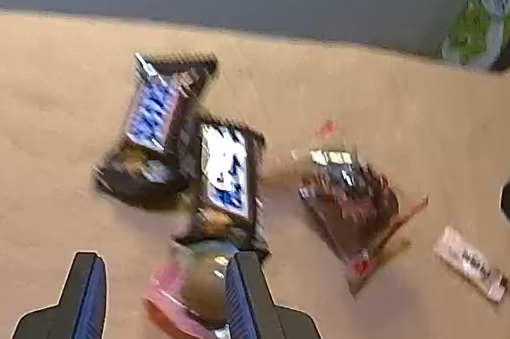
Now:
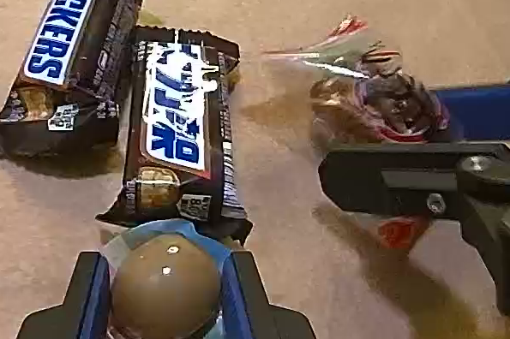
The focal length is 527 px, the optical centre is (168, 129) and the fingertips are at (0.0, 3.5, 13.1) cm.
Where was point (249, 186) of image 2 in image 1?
[268, 227]
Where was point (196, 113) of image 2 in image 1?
[240, 178]
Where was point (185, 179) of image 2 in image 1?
[233, 218]
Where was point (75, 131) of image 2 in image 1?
[166, 183]
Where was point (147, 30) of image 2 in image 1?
[206, 118]
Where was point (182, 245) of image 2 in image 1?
[232, 258]
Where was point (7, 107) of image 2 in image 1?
[113, 159]
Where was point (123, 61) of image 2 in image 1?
[193, 137]
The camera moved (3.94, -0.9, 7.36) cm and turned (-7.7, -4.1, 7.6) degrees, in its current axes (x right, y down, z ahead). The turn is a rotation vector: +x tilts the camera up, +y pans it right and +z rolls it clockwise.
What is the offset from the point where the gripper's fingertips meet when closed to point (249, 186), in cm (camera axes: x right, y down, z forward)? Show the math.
In image 1: (268, 227)
Lens distortion: small
With the camera's turn undone = (268, 227) rotated by (7.7, 4.1, -7.6) degrees = (313, 140)
Disparity in x = 313 − 249 = 64 px
Pixels from centre = 313 − 168 = 145 px
Depth = (focal length × move right − pixels from centre × move ahead) / disparity = (527 × 3.94 − 145 × 7.36) / 64 = (2076.38 − 1067.2) / 64 = 1009.18 / 64 = 15.8 cm
Right of the camera = (x − centre x) × depth / focal length = (249 − 168) × 15.8 / 527 = 2.4 cm
Down from the camera = (y − centre y) × depth / focal length = (186 − 129) × 15.8 / 527 = 1.7 cm
Offset = (right, down, depth) − fingertips = (2.4, 1.7, 15.8) − (0.0, 3.5, 13.1) = (2.4, -1.8, 2.7) cm
Between the fingers? no
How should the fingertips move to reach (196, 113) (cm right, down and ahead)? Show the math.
In image 1: (240, 178)
Lens distortion: small
With the camera's turn undone = (240, 178) rotated by (7.7, 4.1, -7.6) degrees = (280, 95)
Disparity in x = 280 − 196 = 84 px
Pixels from centre = 280 − 168 = 112 px
Depth = (focal length × move right − pixels from centre × move ahead) / disparity = (527 × 3.94 − 112 × 7.36) / 84 = (2076.38 − 824.32) / 84 = 1252.06 / 84 = 14.9 cm
Right of the camera = (x − centre x) × depth / focal length = (196 − 168) × 14.9 / 527 = 0.8 cm
Down from the camera = (y − centre y) × depth / focal length = (113 − 129) × 14.9 / 527 = -0.5 cm
Offset = (right, down, depth) − fingertips = (0.8, -0.5, 14.9) − (0.0, 3.5, 13.1) = (0.8, -4.0, 1.8) cm
Between the fingers? no
